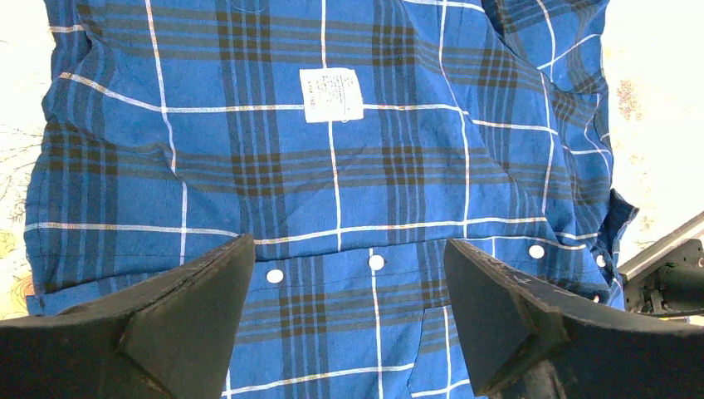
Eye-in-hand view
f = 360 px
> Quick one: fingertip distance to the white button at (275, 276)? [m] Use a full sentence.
The white button at (275, 276) is located 0.157 m from the end effector's fingertips.
